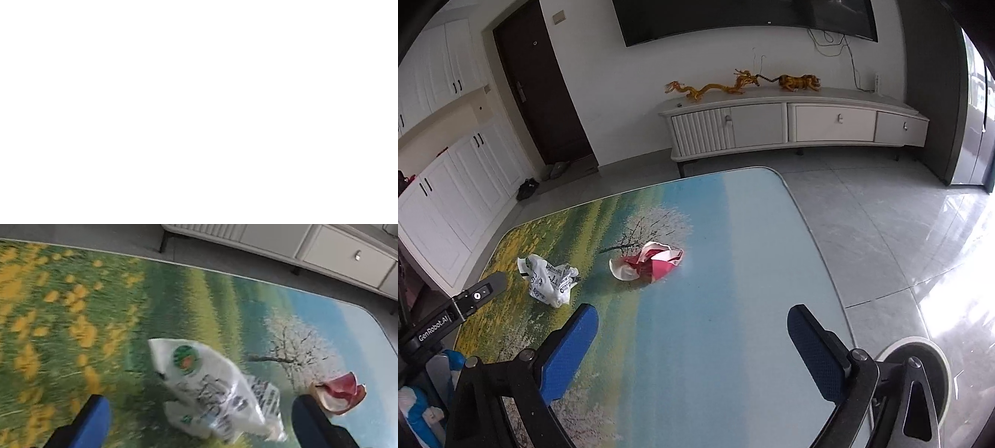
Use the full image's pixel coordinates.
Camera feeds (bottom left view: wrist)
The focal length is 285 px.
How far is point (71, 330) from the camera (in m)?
0.218
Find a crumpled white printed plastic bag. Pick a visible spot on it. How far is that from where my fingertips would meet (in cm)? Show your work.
Where the fingertips would meet: at (201, 395), depth ≈ 13.1 cm
Crumpled white printed plastic bag: at (219, 393), depth ≈ 16.6 cm
Ahead = object depth - fingertip depth = 16.6 - 13.1 = 3.5 cm
Right of the fingertips ≈ 1.1 cm
Down from the fingertips ≈ 0.8 cm
Distance = √(ahead² + right² + down²) = √(3.5² + 1.1² + 0.8²) = 3.8 cm
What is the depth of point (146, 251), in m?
1.201
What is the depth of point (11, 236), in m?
1.036
